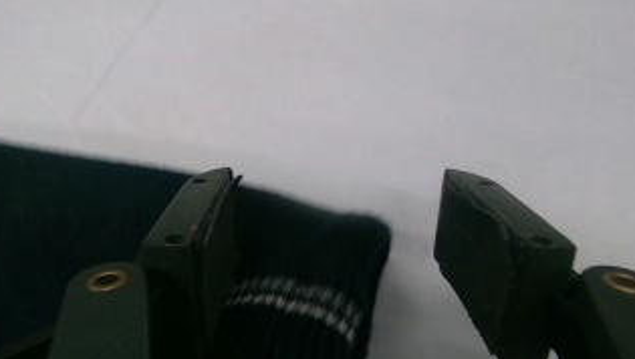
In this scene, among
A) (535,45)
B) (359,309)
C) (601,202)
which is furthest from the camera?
(535,45)

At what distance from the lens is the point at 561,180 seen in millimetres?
165

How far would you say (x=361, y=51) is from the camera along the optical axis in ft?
0.678

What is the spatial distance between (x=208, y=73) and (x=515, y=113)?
13.6cm

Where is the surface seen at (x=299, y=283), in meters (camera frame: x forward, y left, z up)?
(0.114, 0.005, -0.027)

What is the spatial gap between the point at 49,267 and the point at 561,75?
0.223m

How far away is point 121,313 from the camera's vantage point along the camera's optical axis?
63 mm

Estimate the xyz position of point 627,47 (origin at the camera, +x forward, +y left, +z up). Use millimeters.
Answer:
(198, -136, 58)

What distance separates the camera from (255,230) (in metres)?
0.148

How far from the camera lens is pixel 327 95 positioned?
0.637 ft

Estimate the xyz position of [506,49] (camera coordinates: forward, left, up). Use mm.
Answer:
(202, -85, 59)

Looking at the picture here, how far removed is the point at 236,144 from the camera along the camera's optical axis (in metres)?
0.184

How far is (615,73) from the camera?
0.626 feet

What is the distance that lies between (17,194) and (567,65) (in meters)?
0.244

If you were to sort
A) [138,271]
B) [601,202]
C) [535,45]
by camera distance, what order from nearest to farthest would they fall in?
1. [138,271]
2. [601,202]
3. [535,45]

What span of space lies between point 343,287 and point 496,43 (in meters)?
0.148

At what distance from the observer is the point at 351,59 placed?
0.204 m

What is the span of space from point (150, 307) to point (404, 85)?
15.5 centimetres

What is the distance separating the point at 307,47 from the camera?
0.688 ft

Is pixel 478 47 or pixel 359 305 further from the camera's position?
pixel 478 47

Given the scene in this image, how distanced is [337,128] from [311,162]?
0.020m

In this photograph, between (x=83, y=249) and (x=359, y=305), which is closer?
(x=359, y=305)

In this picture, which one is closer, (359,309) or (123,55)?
(359,309)
